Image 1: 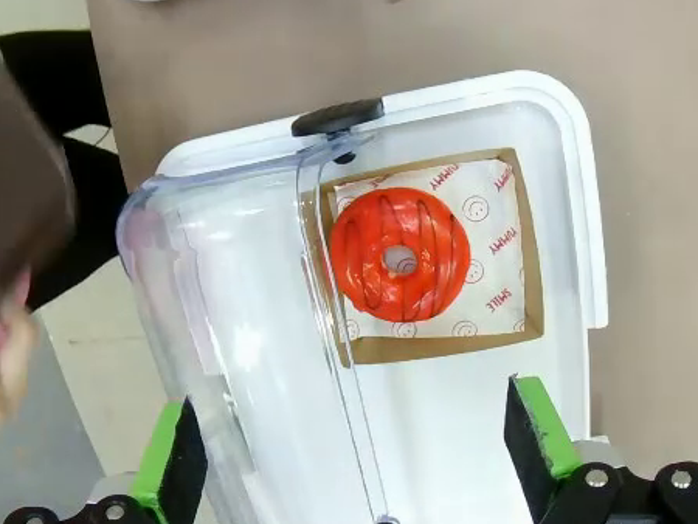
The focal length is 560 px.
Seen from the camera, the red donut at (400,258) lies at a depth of 365 mm.
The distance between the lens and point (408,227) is 358 mm.
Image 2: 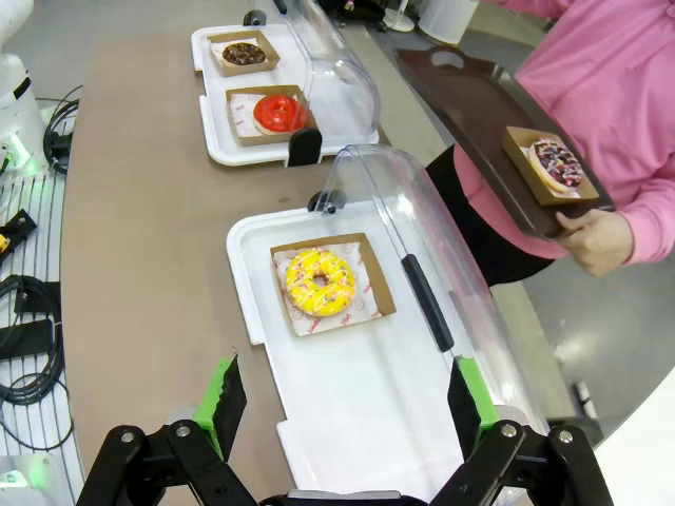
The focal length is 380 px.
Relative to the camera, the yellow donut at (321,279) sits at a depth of 510 mm.
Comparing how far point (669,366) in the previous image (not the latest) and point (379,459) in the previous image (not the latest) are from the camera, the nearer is point (669,366) in the previous image (not the latest).
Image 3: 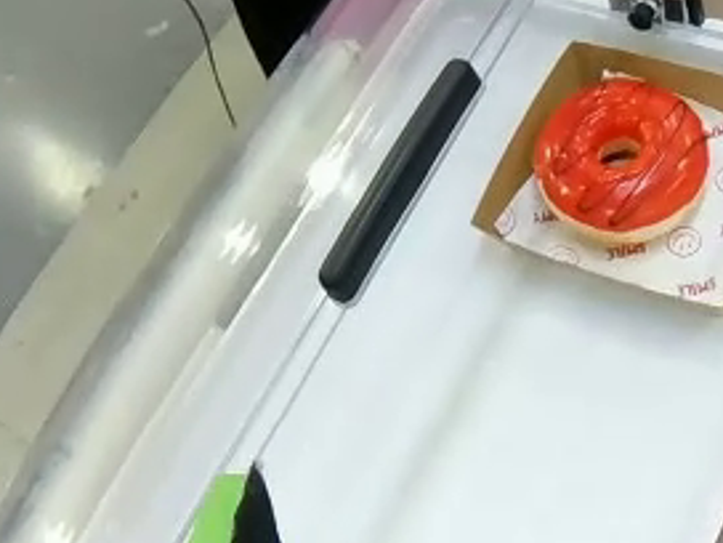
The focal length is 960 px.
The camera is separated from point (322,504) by 483 mm.
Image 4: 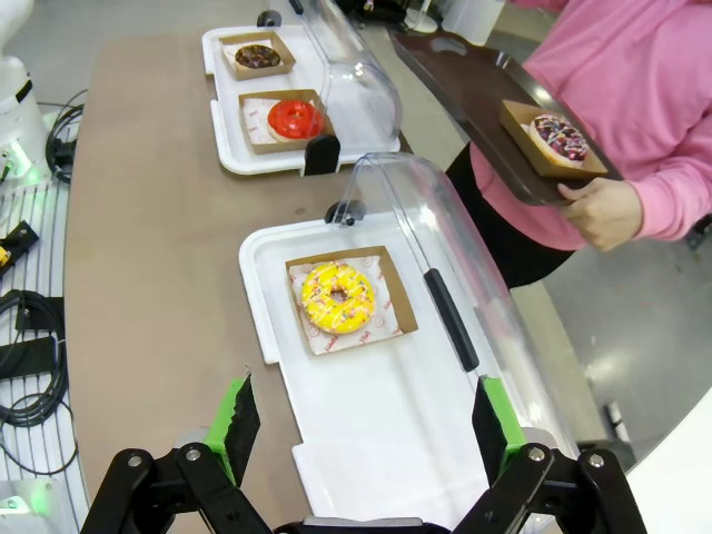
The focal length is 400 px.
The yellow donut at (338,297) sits 499 mm from the camera.
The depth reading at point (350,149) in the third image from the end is 425 mm.
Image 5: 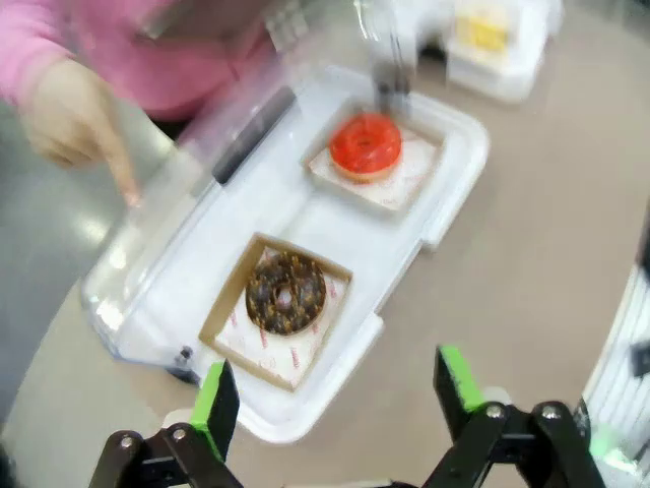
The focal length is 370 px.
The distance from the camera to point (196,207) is 268 mm.
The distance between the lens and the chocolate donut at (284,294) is 410 mm.
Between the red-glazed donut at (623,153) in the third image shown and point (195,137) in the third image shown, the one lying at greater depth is point (195,137) in the third image shown.
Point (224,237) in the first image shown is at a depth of 414 mm.
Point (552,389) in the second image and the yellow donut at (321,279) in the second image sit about 1633 mm from each other.
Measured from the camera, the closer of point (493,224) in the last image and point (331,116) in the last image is point (493,224) in the last image.
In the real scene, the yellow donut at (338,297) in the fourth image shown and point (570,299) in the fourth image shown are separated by 1797 mm, point to point.
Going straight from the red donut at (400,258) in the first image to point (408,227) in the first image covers 21 mm.
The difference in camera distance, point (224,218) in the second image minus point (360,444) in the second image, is 112 mm.
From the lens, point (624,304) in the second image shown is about 2010 mm away.
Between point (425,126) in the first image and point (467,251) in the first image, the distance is 86 mm.
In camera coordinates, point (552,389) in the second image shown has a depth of 1592 mm.
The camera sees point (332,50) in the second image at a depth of 518 mm.
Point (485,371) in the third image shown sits 484 mm from the camera.
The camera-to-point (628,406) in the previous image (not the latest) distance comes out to 1666 mm.
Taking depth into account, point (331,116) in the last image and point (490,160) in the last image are 227 mm apart.
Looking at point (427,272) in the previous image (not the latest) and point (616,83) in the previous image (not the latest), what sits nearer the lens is point (427,272) in the previous image (not the latest).
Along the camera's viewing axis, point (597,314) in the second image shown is 1903 mm out.
